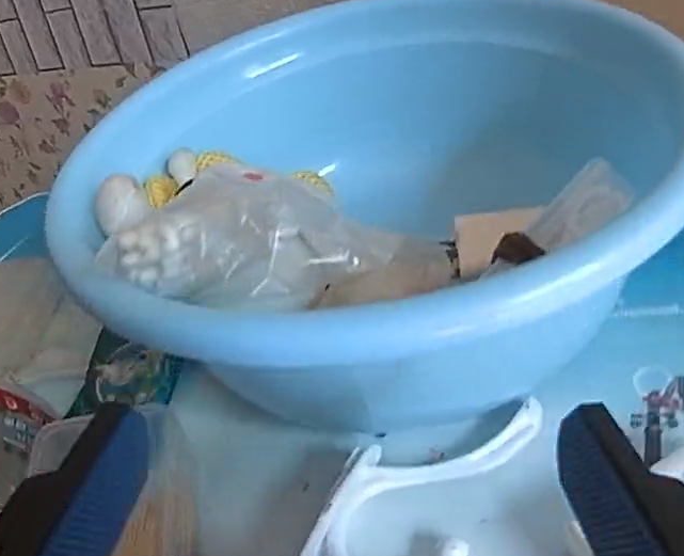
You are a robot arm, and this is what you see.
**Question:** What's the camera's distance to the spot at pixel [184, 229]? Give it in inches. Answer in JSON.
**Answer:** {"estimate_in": 7}

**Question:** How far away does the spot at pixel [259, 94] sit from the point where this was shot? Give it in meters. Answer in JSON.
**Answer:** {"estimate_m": 0.33}

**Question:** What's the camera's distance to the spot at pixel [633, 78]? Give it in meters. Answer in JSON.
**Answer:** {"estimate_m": 0.24}

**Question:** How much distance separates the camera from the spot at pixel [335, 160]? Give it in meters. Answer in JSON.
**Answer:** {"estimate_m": 0.35}

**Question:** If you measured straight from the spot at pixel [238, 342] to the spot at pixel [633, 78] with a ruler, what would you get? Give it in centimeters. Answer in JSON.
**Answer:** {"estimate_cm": 20}

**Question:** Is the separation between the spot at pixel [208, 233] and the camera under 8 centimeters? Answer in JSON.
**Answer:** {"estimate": false}

